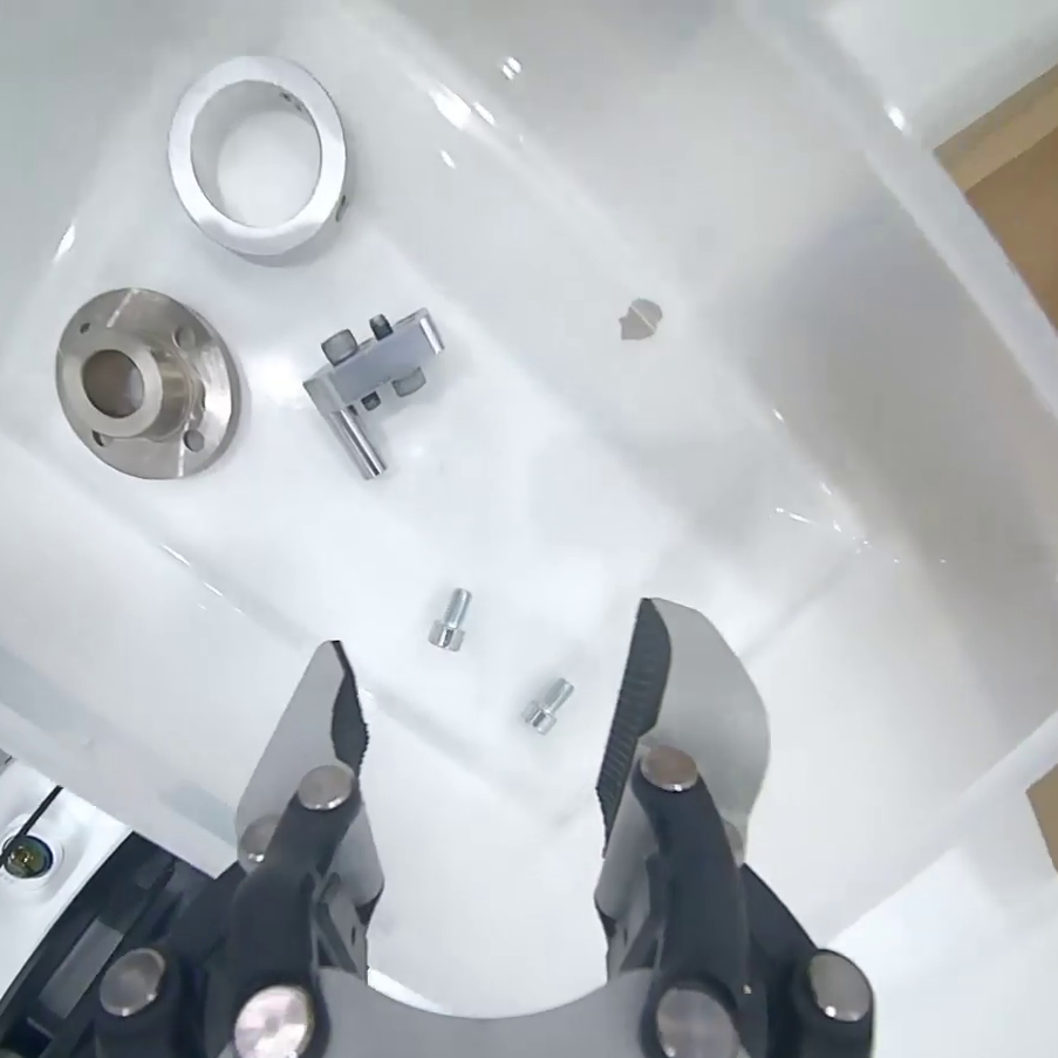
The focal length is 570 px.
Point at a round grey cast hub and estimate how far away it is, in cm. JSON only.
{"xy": [149, 388], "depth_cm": 16.7}
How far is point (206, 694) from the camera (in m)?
0.219
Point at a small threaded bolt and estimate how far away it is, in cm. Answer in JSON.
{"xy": [540, 715], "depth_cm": 22.6}
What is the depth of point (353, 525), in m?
0.201
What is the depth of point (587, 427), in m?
0.190
